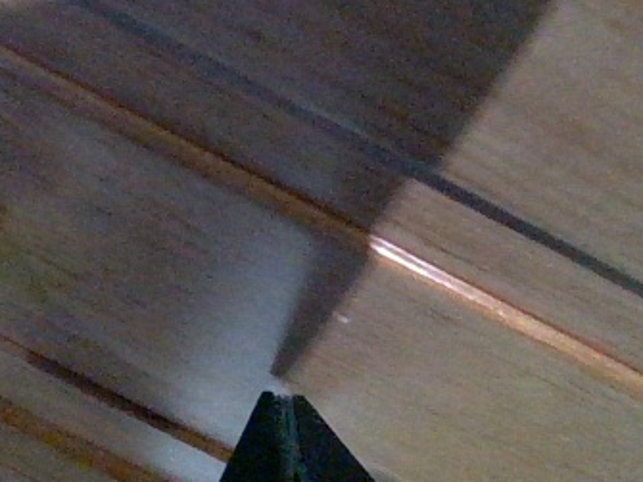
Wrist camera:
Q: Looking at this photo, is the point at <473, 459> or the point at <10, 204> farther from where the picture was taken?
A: The point at <473, 459>
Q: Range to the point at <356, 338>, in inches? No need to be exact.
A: 4 in
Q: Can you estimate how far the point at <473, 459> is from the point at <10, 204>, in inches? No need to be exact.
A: 3 in
